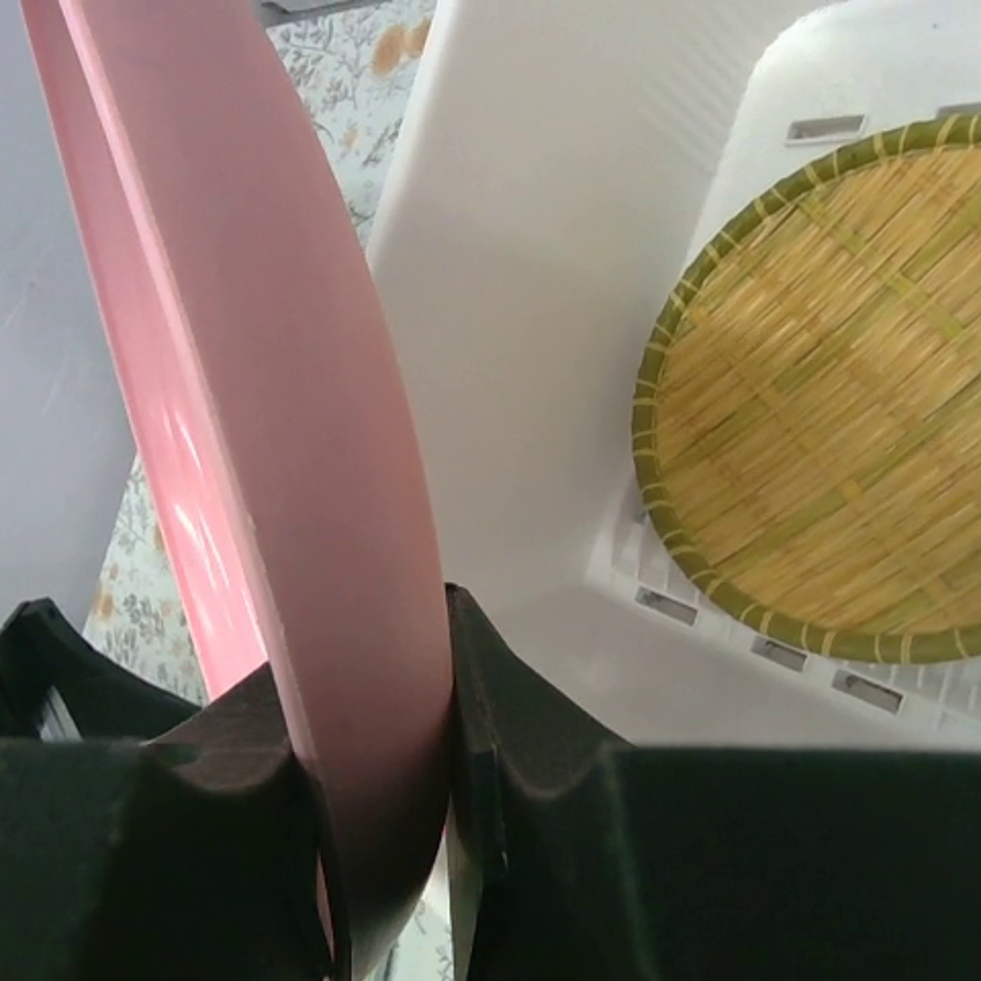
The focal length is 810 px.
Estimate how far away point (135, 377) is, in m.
0.228
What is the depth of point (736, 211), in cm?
33.0
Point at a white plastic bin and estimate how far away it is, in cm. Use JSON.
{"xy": [583, 142], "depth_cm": 29.9}
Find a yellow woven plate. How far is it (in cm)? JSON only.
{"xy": [847, 419], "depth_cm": 27.2}
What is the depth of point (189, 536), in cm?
23.0
